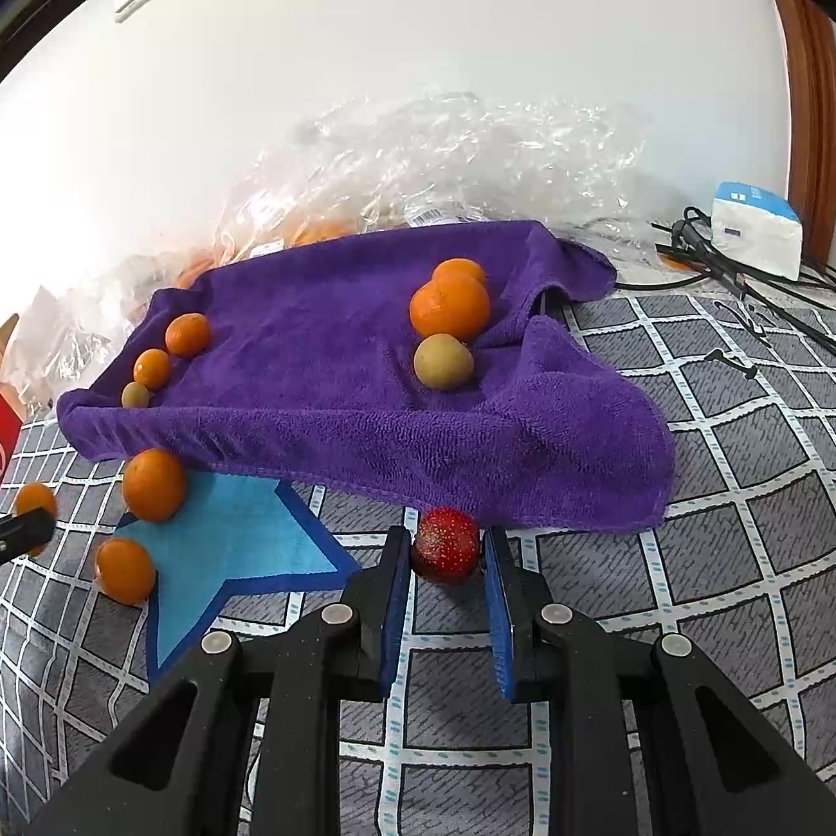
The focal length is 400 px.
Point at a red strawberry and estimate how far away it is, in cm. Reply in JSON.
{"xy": [445, 543], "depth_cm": 10.8}
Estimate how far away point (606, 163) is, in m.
0.274
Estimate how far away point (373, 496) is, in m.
0.155
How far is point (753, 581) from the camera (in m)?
0.099
